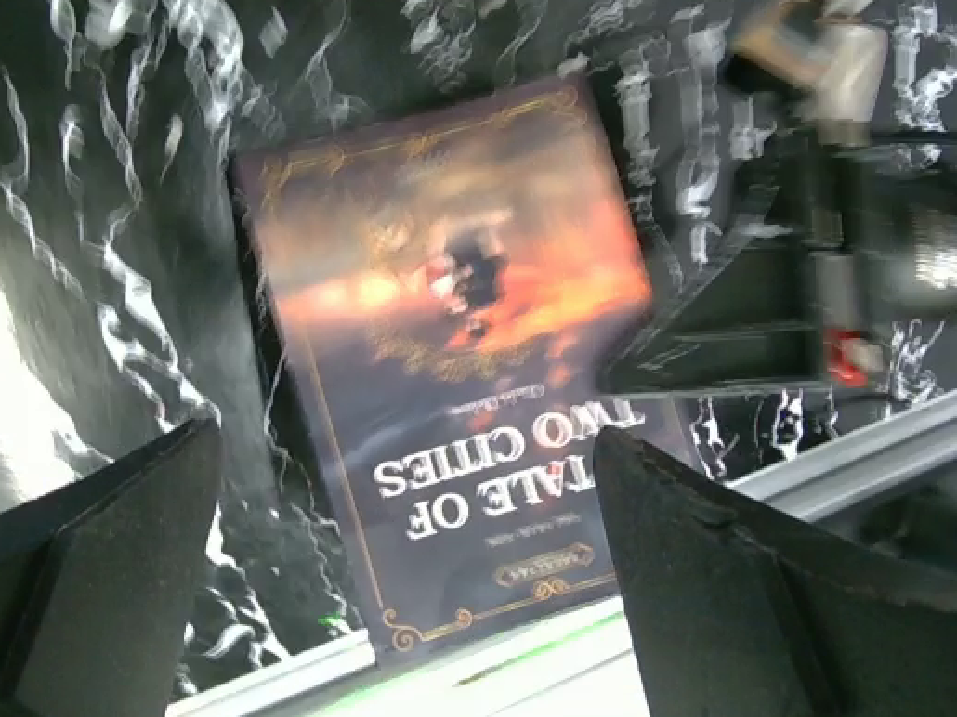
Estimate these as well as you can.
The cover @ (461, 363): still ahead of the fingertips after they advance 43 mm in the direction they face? yes
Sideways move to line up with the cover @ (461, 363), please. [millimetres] 19 mm right
